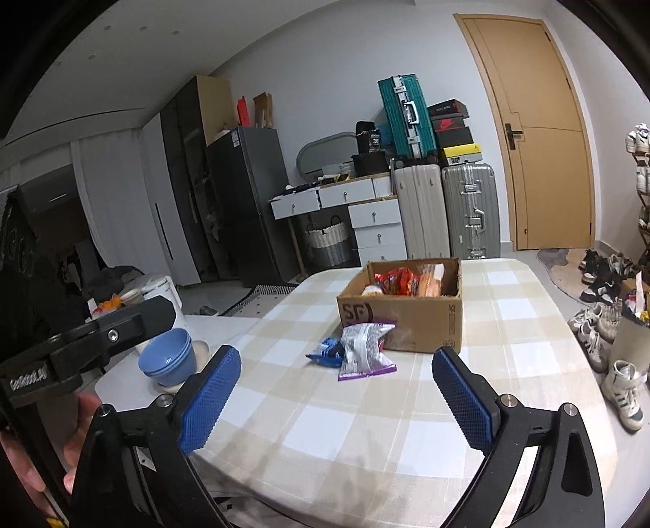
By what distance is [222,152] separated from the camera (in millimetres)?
2060

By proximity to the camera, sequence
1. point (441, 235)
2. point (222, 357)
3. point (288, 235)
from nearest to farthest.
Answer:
1. point (222, 357)
2. point (441, 235)
3. point (288, 235)

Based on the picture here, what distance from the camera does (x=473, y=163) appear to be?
1.500 meters

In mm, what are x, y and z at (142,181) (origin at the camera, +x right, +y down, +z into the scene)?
(-3039, -1570, 2743)

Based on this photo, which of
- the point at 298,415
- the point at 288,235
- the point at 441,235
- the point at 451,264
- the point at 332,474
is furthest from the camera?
the point at 288,235

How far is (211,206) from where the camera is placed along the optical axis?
2.487 m

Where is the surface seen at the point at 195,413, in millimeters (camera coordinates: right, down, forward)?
(-47, 43, 64)

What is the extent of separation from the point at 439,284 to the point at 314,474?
1.179 feet

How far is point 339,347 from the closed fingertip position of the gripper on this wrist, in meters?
0.320

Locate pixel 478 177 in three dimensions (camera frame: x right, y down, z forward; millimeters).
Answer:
(984, -736, 1437)

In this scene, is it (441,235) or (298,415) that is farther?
(441,235)

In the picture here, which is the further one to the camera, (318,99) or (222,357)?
(318,99)

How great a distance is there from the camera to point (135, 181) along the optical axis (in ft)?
8.645

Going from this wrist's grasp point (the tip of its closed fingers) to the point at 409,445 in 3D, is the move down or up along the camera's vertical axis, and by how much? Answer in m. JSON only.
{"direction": "down", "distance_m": 0.167}

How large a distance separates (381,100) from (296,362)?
2.328 meters

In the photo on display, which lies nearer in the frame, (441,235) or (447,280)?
(447,280)

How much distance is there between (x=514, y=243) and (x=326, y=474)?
2.509 metres

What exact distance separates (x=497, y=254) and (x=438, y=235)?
505 millimetres

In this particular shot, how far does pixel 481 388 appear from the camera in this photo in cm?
7.3

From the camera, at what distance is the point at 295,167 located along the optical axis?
2.452 meters

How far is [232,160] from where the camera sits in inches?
80.52

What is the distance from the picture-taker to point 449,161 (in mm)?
1577

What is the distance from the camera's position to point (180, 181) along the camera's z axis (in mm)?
2548

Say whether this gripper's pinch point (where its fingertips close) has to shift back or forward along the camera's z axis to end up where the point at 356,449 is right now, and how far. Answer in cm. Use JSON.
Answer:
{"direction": "forward", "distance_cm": 13.8}

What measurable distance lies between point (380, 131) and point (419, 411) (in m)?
1.946

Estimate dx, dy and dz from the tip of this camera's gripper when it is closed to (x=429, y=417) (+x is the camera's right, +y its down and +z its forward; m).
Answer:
(0.121, 0.145, 0.154)

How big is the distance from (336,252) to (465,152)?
4.470 feet
